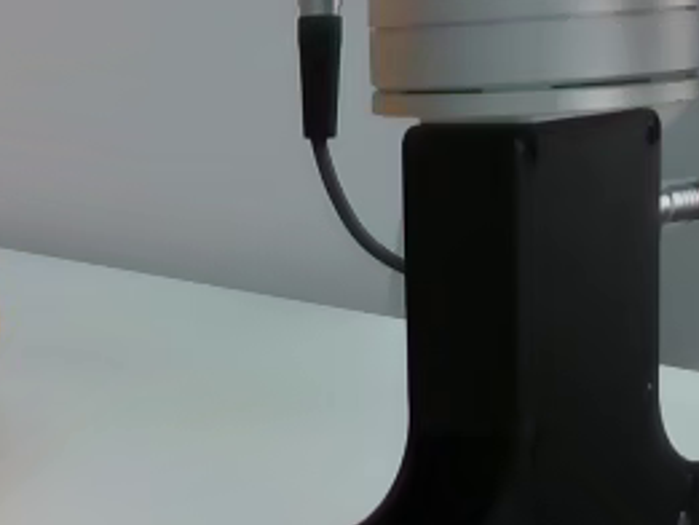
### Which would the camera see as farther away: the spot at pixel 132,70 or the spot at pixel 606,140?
spot at pixel 132,70

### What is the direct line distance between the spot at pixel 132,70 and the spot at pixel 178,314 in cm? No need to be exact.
14

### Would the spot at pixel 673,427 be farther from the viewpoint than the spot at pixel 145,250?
no

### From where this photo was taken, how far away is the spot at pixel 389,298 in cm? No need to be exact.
83

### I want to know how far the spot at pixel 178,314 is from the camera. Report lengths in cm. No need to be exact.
74

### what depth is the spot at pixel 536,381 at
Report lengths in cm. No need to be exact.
28

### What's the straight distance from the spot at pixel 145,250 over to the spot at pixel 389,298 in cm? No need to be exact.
12

